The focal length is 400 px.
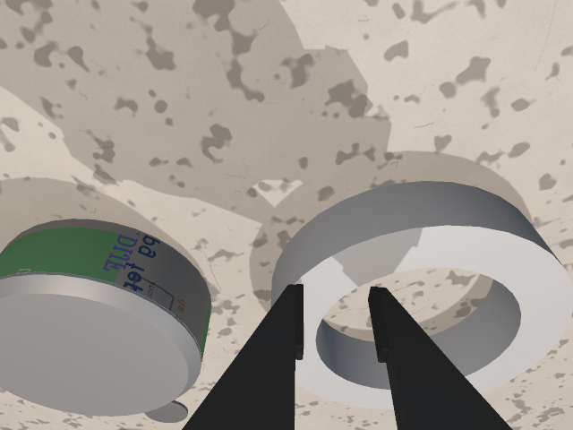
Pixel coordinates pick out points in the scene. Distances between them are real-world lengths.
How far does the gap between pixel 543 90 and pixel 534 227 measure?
5.5cm

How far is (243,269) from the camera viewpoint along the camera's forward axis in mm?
164

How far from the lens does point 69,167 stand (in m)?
0.14

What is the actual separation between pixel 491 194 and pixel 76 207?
147 mm

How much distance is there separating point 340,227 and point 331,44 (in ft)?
0.18

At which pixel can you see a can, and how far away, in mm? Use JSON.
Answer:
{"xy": [99, 319], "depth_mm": 129}

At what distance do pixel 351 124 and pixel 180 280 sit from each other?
0.265ft

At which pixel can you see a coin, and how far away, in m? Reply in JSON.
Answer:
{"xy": [169, 413], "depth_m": 0.235}

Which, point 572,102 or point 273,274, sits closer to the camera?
point 572,102

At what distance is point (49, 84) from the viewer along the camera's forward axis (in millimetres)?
117

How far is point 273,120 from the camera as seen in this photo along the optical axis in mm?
124

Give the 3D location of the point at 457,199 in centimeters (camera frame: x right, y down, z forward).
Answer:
(5.5, -0.5, 13.0)

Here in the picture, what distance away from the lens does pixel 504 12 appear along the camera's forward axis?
106 millimetres

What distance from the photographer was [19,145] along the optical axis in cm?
12.9

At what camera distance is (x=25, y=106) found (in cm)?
12.1

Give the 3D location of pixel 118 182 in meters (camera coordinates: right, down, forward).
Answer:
(-0.058, -0.011, 0.138)

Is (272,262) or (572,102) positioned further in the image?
(272,262)

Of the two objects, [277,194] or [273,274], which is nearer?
[277,194]

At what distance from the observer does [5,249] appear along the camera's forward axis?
14.2 centimetres
